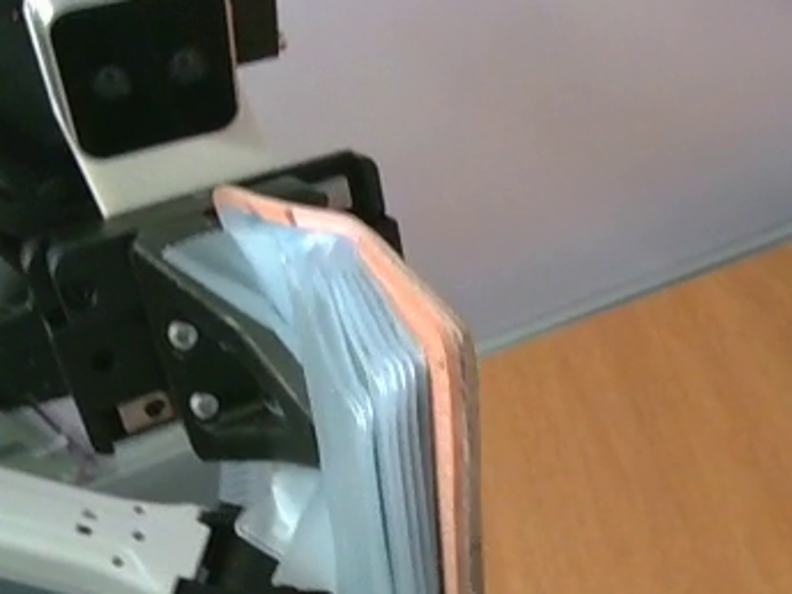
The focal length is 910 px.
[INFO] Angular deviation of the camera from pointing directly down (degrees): 53
